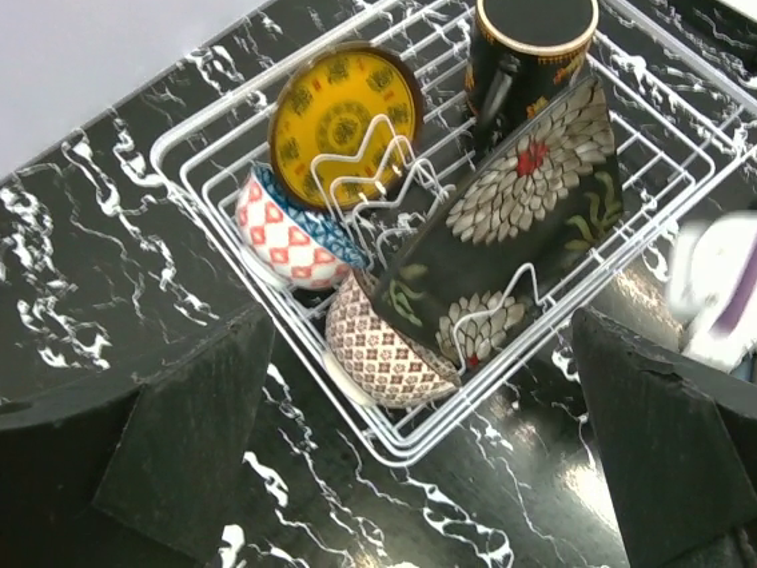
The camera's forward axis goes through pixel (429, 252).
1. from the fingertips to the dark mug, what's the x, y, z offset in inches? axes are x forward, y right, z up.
(11.1, 3.7, 8.7)
